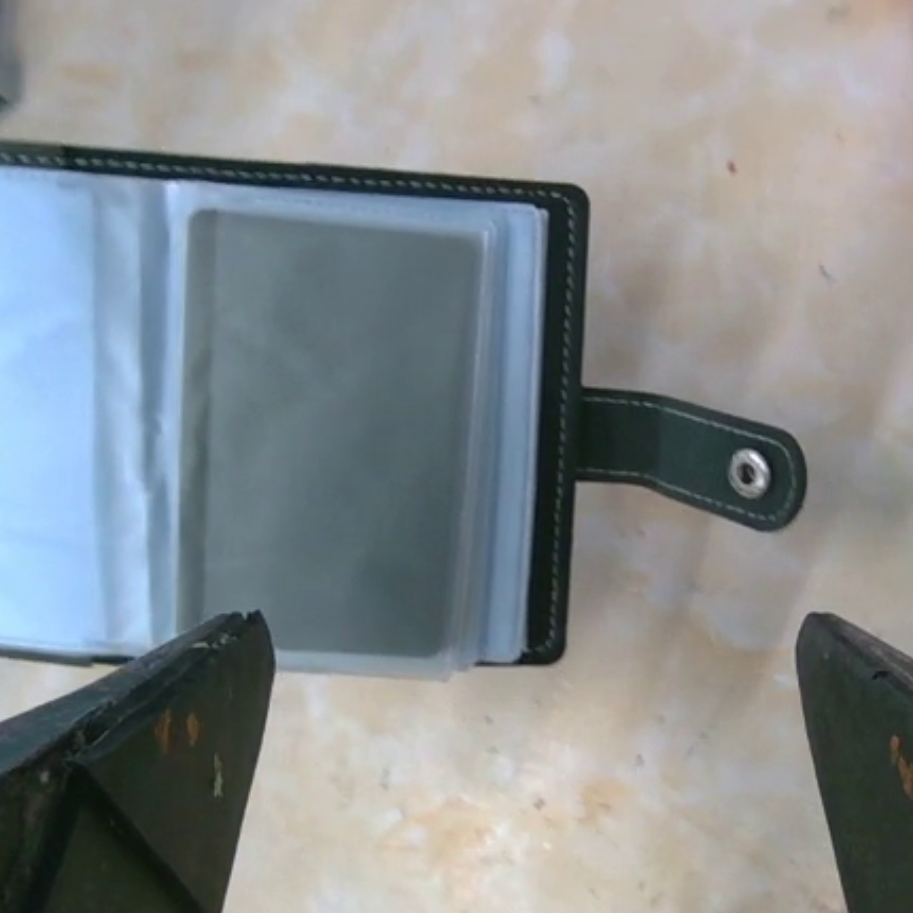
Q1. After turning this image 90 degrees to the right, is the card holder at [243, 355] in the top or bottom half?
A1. top

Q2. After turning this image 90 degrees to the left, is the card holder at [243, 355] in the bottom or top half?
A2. bottom

